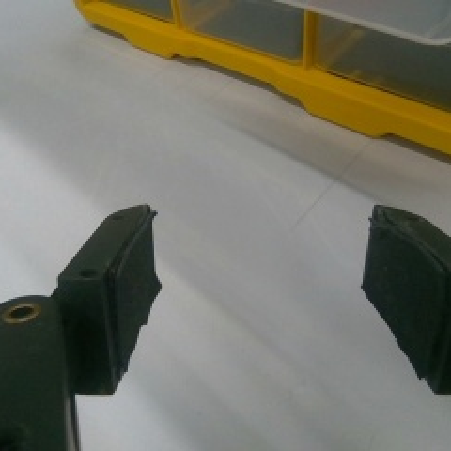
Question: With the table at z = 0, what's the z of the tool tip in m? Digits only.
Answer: 0.082

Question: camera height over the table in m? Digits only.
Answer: 0.174

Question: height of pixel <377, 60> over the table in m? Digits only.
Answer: 0.044

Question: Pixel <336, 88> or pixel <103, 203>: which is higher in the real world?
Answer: pixel <336, 88>

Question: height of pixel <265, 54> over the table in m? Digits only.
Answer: 0.026

